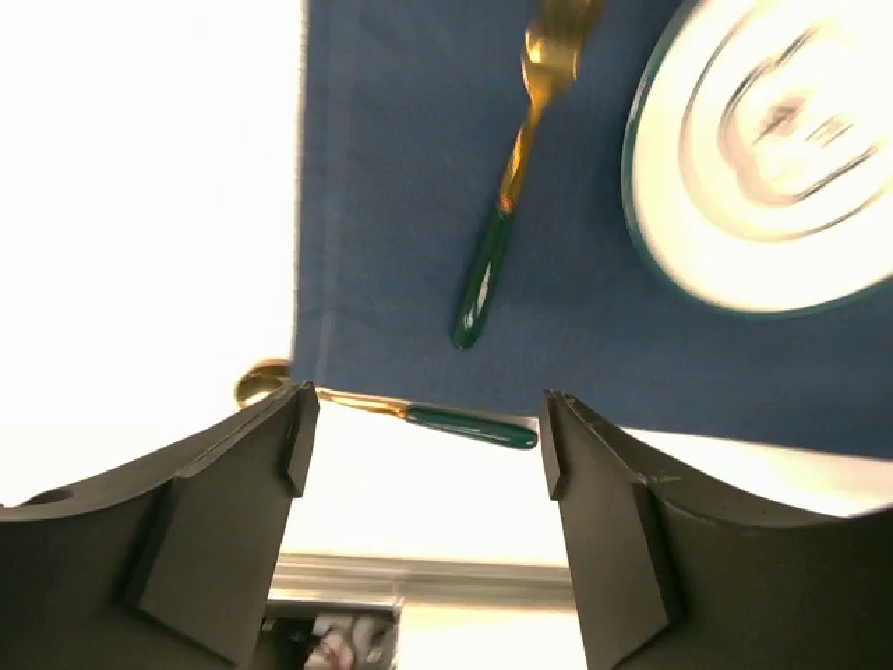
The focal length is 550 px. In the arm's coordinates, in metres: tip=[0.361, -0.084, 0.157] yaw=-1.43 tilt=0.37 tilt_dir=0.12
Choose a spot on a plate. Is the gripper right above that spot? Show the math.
Plate: pixel (758, 147)
Going straight down, the gripper lands at: (434, 228)
Gap right in the image ≈ 0.155 m
Gap up in the image ≈ 0.042 m
Image right, in the arm's axes = (cos(yaw), sin(yaw)) = (cos(-1.43), sin(-1.43)) = (0.140, -0.990)
Image up, in the arm's axes = (-sin(yaw), cos(yaw)) = (0.990, 0.140)
Move = gap right * image right + gap up * image up = 0.155 * (0.140, -0.990) + 0.042 * (0.990, 0.140) = (0.063, -0.148) m
Target = tip + move = (0.361, -0.084) + (0.063, -0.148) = (0.424, -0.232) m
Distance to move = sqrt(0.063^2 + (-0.148)^2) = 0.161 m
Lined up (within 0.02 m)? 0.161 >= 0.02, so no
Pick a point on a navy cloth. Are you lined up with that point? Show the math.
Navy cloth: pixel (416, 98)
Going straight down, the gripper lands at: (434, 228)
Gap right in the image ≈ -0.007 m
Gap up in the image ≈ 0.062 m
Image right, in the arm's axes = (cos(yaw), sin(yaw)) = (cos(-1.43), sin(-1.43)) = (0.140, -0.990)
Image up, in the arm's axes = (-sin(yaw), cos(yaw)) = (0.990, 0.140)
Move = gap right * image right + gap up * image up = -0.007 * (0.140, -0.990) + 0.062 * (0.990, 0.140) = (0.060, 0.016) m
Target = tip + move = (0.361, -0.084) + (0.060, 0.016) = (0.421, -0.068) m
Distance to move = sqrt(0.060^2 + 0.016^2) = 0.062 m
Lined up (within 0.02 m)? 0.062 >= 0.02, so no
